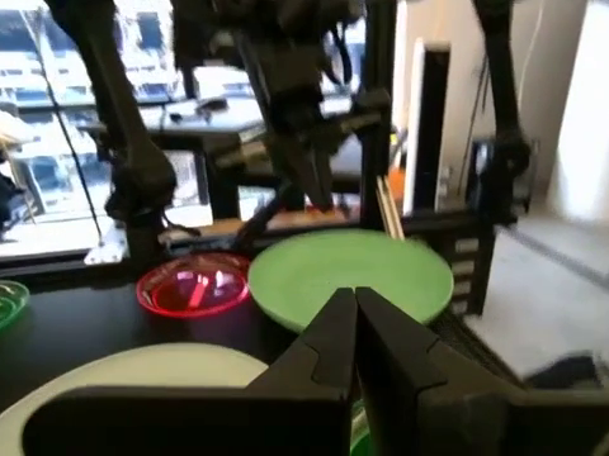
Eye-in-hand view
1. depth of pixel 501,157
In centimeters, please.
about 65.9 cm
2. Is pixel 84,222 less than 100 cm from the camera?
nope
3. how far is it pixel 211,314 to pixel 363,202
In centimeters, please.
about 30.1 cm
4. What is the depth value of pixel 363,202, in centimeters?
about 65.6 cm
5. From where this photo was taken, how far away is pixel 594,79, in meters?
about 2.395 m
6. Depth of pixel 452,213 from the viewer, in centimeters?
about 73.3 cm
